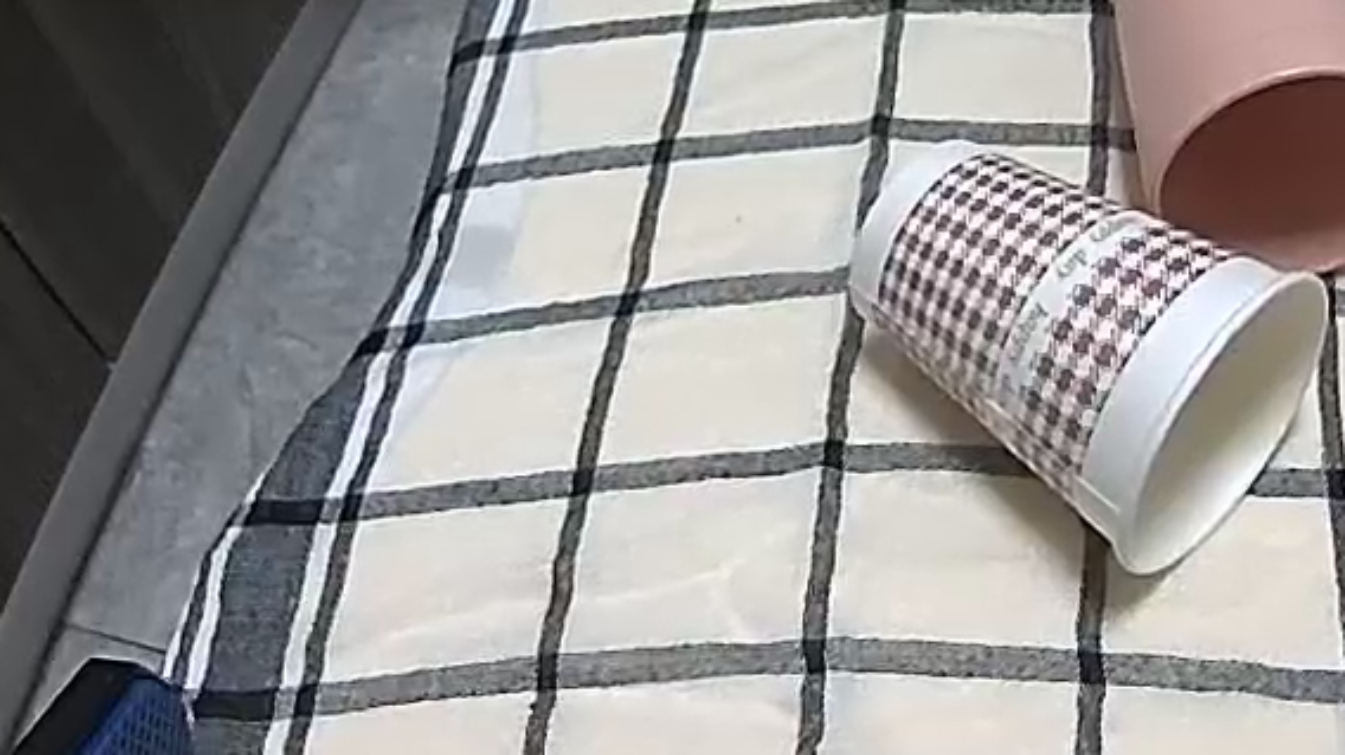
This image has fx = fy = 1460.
What would you say the width of the paper cup near (1144,368) is?
0.059 metres
how long is the thing, the paper cup near (1144,368)
0.111 metres
Can you tell how far the paper cup near (1144,368) is from the camera?
0.285 metres
distance from the pink cup near (1315,69) to the paper cup near (1144,368)?
0.088 metres
